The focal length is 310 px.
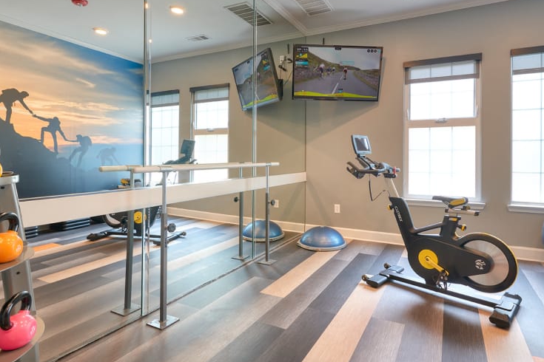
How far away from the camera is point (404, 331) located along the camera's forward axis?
1941mm

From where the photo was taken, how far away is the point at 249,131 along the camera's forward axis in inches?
132

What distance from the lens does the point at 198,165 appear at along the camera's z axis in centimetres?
250

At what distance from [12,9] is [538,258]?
15.3 feet

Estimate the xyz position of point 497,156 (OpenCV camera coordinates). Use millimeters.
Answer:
(2556, -284, 3316)

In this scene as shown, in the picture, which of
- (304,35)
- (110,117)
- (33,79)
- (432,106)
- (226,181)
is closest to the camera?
(33,79)

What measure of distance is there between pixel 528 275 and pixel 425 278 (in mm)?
1187

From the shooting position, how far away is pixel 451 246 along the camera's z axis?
7.63 feet

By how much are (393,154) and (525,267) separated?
1836mm

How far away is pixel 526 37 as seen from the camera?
3.15 metres

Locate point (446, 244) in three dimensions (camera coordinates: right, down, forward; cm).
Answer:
(138, 49, 236)

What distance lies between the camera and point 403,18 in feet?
12.3

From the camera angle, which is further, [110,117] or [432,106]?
[432,106]

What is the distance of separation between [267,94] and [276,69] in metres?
0.41

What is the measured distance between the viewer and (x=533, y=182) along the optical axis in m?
3.22

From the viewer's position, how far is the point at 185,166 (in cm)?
234

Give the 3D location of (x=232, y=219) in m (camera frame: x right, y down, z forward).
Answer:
(-0.39, 0.39, 3.28)

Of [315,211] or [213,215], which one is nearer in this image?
[213,215]

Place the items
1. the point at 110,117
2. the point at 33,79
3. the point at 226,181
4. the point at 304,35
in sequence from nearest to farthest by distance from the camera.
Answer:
the point at 33,79, the point at 110,117, the point at 226,181, the point at 304,35

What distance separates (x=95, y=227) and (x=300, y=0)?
10.3 feet

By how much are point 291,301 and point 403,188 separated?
229 cm

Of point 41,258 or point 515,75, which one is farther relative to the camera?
point 515,75

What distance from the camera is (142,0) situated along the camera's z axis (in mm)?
2153
